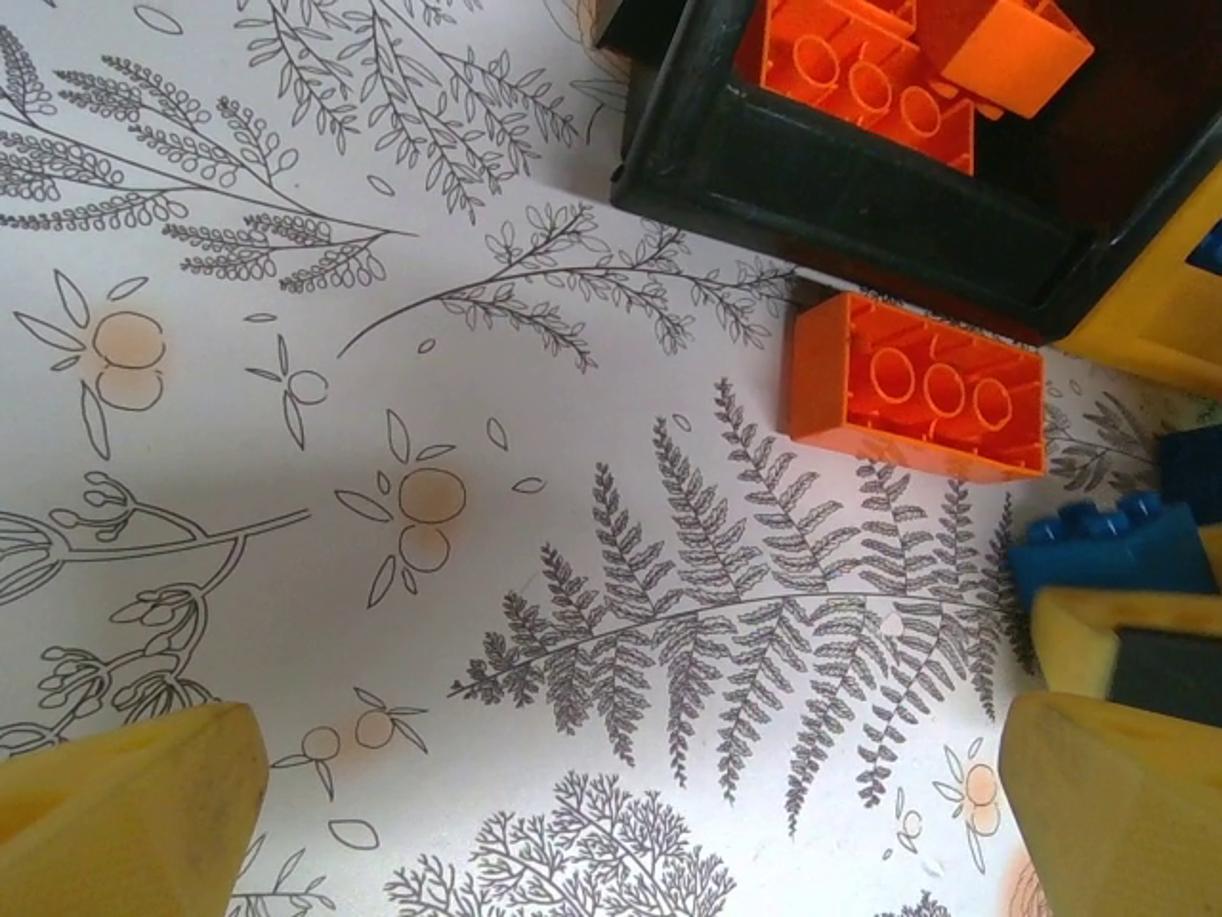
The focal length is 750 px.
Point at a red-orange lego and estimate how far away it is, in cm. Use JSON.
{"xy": [898, 386], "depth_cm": 17.2}
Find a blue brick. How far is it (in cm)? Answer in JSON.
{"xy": [1142, 543], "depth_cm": 18.0}
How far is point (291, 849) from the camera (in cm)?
12.5
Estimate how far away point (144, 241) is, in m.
0.130
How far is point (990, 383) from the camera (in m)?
0.181
